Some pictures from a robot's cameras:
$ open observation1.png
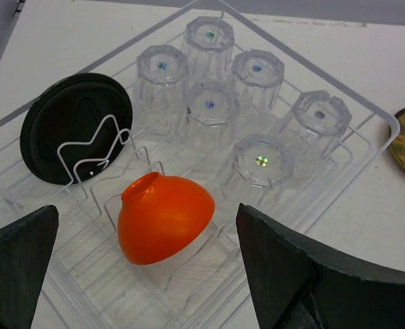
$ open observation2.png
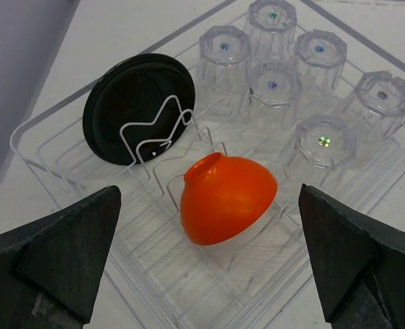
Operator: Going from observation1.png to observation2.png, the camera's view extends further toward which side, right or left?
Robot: Left.
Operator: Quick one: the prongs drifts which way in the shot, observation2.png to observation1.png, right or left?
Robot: Left.
